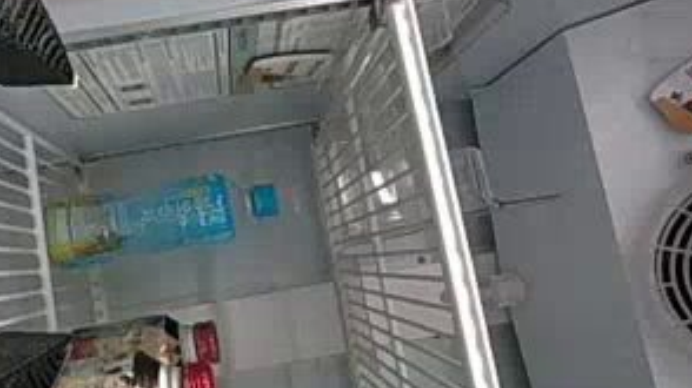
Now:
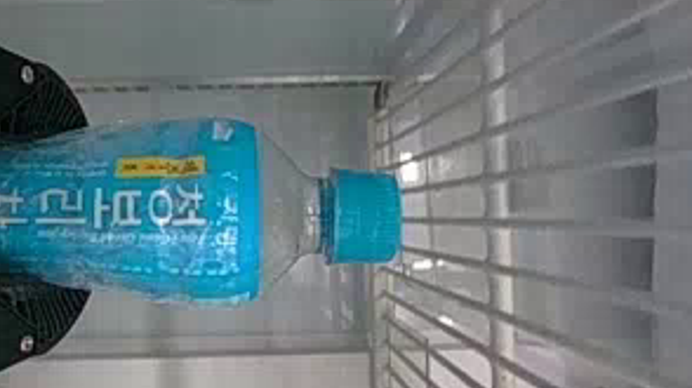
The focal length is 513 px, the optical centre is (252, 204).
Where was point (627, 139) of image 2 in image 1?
[464, 134]
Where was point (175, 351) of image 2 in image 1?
[217, 299]
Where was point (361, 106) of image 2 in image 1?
[306, 137]
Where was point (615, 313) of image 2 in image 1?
[475, 237]
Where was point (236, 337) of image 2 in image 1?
[253, 286]
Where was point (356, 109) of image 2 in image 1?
[303, 139]
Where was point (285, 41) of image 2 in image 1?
[257, 108]
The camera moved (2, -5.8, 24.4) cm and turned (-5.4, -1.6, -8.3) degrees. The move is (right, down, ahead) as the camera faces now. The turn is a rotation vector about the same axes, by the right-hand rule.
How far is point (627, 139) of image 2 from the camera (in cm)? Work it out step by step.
Match in image 1: (464, 134)
Lens distortion: small
Corrected for the turn = (464, 134) rotated by (5.4, 1.6, 8.3) degrees = (496, 116)
Parallax in x = 496 - 627 = -131 px
Pixels from centre = 496 - 252 = 244 px
Depth = (focal length × move right - pixels from centre × move ahead) / parallax = (513 × 2 - 244 × 24.4) / (-131) = (1026 - 5953.6) / (-131) = -4927.6 / (-131) = 37.6 cm
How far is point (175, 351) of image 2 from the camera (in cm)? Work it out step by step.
Match in image 1: (217, 299)
Lens distortion: small
Corrected for the turn = (217, 299) rotated by (5.4, 1.6, 8.3) degrees = (222, 245)
Parallax in y = 245 - 351 = -106 px
Pixels from centre = 245 - 204 = 41 px
Depth = (focal length × move down - pixels from centre × move ahead) / parallax = (513 × (-5.8) - 41 × 24.4) / (-106) = (-2975.4 - 1000.4) / (-106) = -3975.8 / (-106) = 37.5 cm
